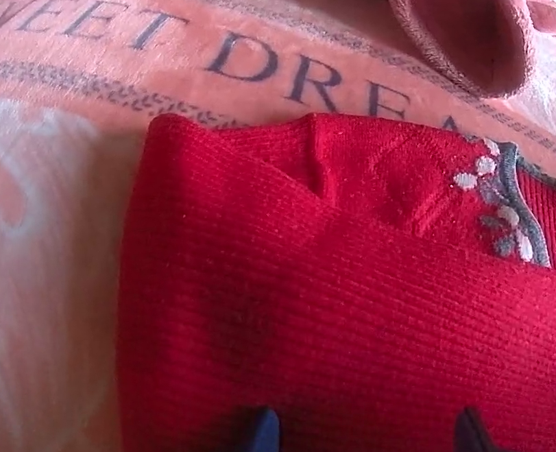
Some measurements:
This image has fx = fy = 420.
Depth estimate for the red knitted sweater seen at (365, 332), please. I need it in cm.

12.0 cm

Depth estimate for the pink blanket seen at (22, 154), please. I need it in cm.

14.7 cm

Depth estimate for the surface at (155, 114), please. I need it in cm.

17.2 cm

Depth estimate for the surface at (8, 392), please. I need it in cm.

10.0 cm

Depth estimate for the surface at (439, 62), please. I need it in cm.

24.7 cm

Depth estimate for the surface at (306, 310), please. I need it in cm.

11.8 cm

